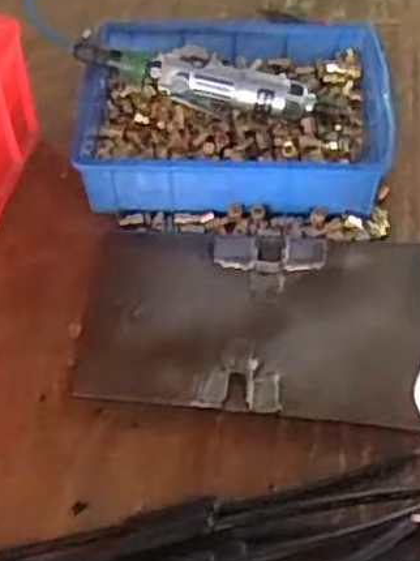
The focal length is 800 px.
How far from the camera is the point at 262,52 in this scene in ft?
2.739

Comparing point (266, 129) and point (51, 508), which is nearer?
point (51, 508)

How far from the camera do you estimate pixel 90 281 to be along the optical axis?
0.733 m

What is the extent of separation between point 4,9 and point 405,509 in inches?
34.54

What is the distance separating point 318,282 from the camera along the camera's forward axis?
28.81 inches

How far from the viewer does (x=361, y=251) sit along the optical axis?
0.751 m

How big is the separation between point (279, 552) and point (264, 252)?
26.5 cm

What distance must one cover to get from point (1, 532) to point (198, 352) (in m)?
0.209

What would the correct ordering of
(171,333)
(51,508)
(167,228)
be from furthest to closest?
(167,228)
(171,333)
(51,508)

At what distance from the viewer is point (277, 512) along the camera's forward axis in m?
0.604

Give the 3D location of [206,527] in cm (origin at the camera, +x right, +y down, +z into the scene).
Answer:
(-0.3, 17.4, 58.7)

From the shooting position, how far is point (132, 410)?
66.6cm

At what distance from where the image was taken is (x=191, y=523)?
0.591 m

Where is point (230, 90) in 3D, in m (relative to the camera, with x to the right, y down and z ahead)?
(0.020, -0.185, 0.774)

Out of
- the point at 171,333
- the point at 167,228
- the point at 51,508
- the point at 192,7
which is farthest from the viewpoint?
the point at 192,7

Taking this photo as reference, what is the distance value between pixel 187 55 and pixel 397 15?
323mm

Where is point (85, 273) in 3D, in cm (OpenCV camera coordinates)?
(-11.5, -0.7, 74.4)

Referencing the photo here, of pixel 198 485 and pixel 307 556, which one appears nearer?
pixel 307 556

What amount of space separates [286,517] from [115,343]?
0.674 feet

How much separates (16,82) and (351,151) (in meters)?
0.343

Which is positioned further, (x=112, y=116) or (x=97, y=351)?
(x=112, y=116)

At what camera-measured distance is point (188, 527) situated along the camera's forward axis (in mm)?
587

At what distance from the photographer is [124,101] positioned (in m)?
0.821
